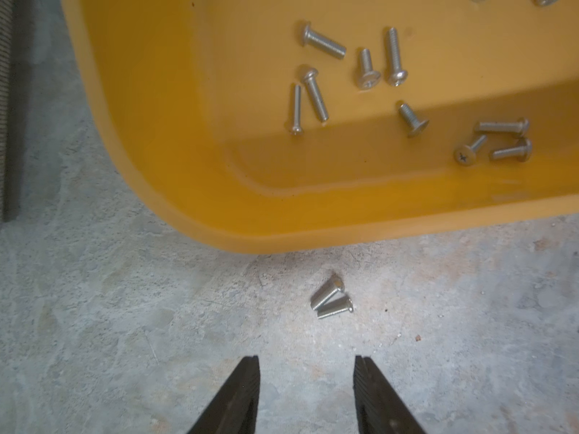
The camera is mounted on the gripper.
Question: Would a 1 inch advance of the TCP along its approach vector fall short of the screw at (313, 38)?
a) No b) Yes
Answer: b

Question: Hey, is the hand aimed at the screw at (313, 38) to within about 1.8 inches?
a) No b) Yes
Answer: a

